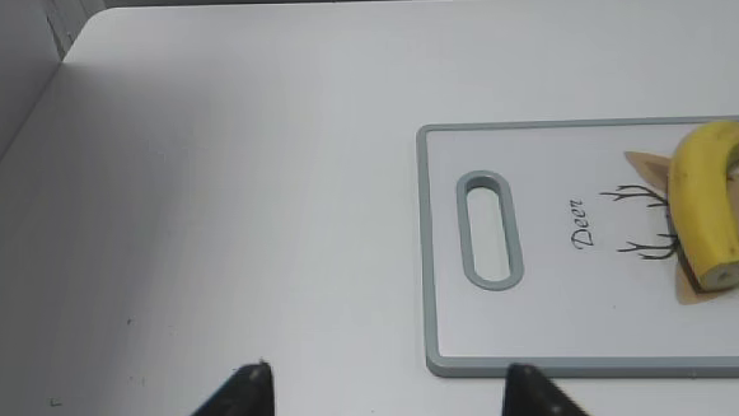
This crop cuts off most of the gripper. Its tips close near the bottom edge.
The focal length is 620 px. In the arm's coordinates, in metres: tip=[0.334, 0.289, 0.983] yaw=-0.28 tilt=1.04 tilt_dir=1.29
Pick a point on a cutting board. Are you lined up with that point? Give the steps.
Cutting board: pixel (550, 304)
Where the gripper would land if lowered vertically: below the picture
Error right in the picture ≈ 0.112 m
Error up in the picture ≈ 0.177 m
Picture right, in the arm's axes = (cos(yaw), sin(yaw)) = (cos(-0.28), sin(-0.28)) = (0.961, -0.276)
Picture up, in the arm's axes = (-sin(yaw), cos(yaw)) = (0.276, 0.961)
Move = error right × picture right + error up × picture up = 0.112 × (0.961, -0.276) + 0.177 × (0.276, 0.961) = (0.156, 0.139) m
Goal = tip + move = (0.334, 0.289) + (0.156, 0.139) = (0.490, 0.428) m
Length of the move = √(0.156² + 0.139²) = 0.209 m
Lined up (within 0.02 m)? 0.209 ≥ 0.02, so no
